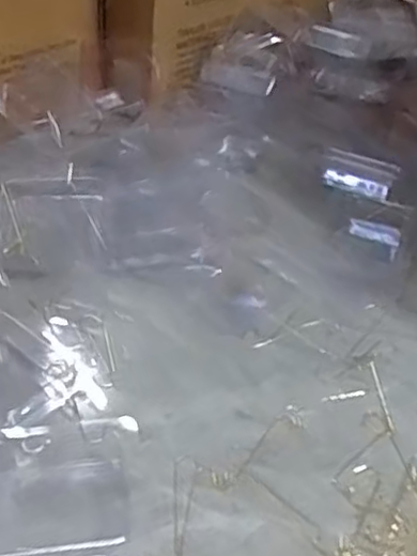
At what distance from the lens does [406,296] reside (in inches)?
20.46

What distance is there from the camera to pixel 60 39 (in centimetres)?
61.6

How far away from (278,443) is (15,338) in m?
0.174

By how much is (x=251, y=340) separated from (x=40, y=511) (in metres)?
0.170

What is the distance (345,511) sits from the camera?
388 millimetres

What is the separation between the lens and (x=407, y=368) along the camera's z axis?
1.545 feet

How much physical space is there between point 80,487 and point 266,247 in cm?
22.5

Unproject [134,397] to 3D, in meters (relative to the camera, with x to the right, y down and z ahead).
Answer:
(-0.044, 0.068, 0.428)

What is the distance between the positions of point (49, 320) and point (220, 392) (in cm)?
12.4

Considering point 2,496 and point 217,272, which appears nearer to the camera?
point 2,496

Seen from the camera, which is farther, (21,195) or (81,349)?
(21,195)

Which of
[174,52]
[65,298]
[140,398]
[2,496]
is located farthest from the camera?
[174,52]

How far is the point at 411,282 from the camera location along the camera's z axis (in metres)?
0.530

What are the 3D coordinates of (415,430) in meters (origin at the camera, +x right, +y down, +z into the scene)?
(0.118, 0.085, 0.431)

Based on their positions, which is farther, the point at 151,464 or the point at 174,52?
the point at 174,52

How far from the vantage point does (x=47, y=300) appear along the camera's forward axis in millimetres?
481

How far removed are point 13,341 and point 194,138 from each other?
0.242 meters

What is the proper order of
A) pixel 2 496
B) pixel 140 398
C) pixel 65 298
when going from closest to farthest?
pixel 2 496
pixel 140 398
pixel 65 298

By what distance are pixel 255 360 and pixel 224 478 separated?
0.286 feet

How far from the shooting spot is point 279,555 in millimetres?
366

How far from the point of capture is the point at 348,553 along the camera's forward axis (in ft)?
1.213

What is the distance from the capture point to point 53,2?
0.596 metres

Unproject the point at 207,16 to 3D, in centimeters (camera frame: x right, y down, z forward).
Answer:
(0.0, -25.2, 65.2)
